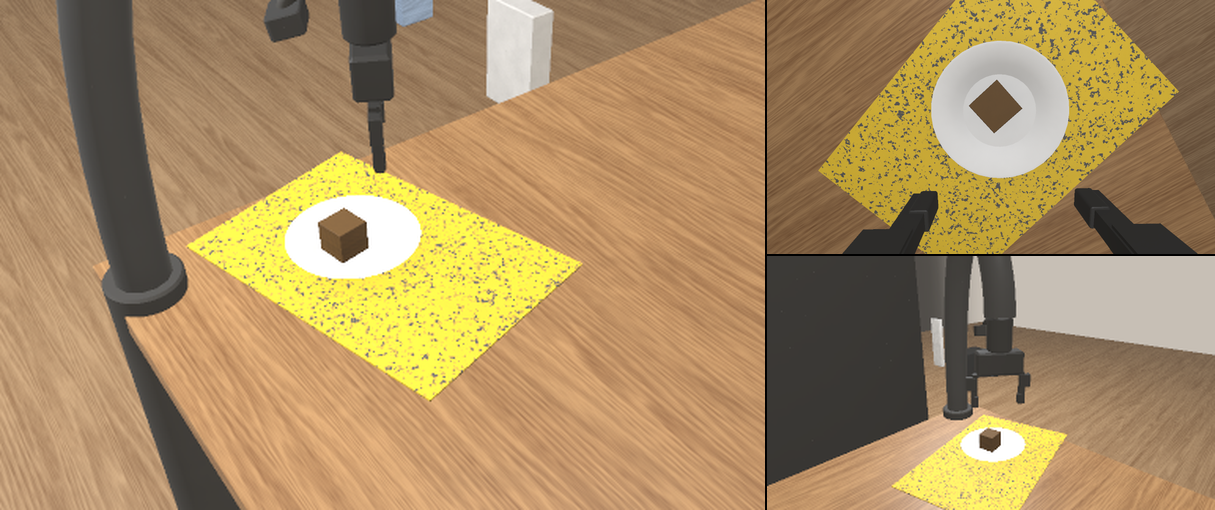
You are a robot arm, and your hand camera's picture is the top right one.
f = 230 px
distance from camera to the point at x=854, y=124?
It's 11.0 inches away.
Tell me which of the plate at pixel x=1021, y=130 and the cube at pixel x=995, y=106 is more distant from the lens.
The plate is more distant.
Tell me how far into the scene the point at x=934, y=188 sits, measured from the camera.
Approximately 11.5 inches.
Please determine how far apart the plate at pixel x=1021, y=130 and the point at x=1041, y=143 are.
I get 1.0 inches.
